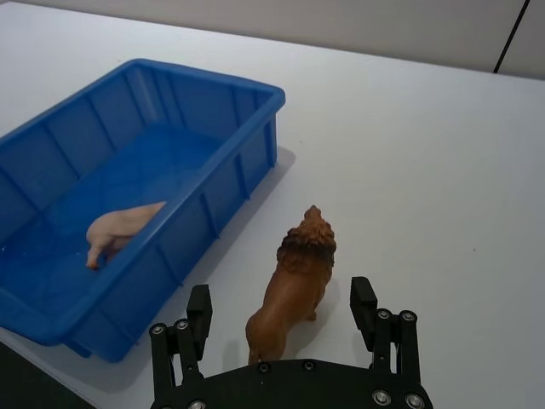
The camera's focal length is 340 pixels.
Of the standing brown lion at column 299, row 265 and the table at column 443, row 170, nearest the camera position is the standing brown lion.
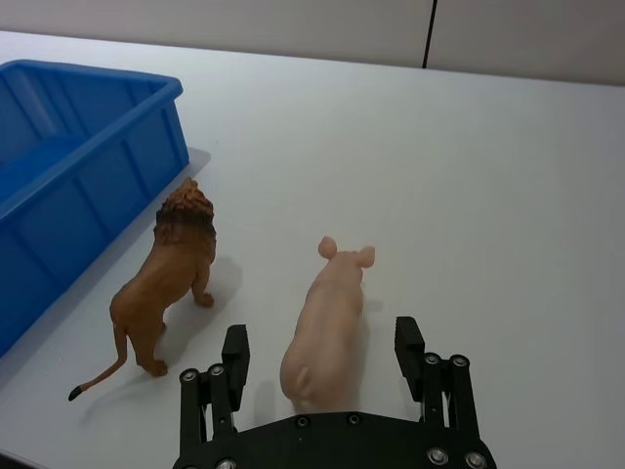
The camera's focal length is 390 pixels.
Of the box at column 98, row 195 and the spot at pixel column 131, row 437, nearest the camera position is the spot at pixel column 131, row 437.
